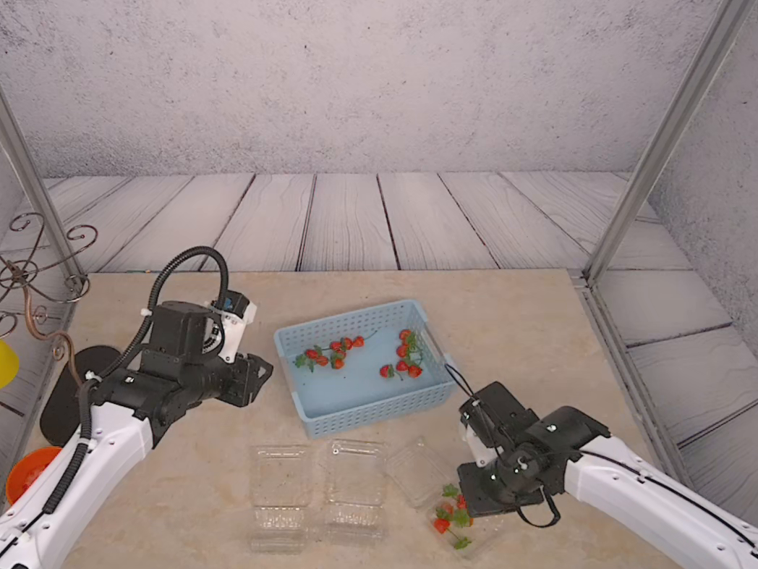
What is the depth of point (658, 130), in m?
0.998
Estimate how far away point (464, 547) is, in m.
0.836
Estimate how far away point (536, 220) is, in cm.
117.0
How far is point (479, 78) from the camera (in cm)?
94.0
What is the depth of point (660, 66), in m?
0.922
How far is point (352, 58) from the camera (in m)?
0.914
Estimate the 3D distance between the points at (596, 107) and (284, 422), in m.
0.794
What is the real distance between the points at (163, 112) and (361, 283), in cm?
53.8
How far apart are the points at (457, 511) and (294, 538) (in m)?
0.263
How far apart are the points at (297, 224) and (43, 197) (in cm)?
51.4
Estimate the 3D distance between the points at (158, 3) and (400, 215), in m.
0.591
